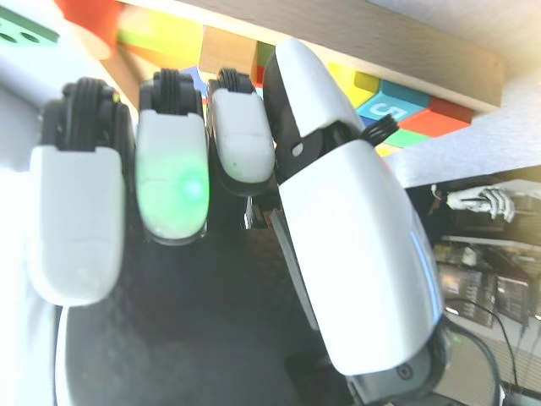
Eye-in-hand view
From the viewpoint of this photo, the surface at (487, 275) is one hundred fifty-nine centimetres away.
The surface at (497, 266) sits one hundred fifty-two centimetres from the camera.
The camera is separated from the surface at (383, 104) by fifteen centimetres.
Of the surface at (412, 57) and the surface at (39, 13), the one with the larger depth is the surface at (39, 13).
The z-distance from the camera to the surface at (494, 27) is twelve centimetres.
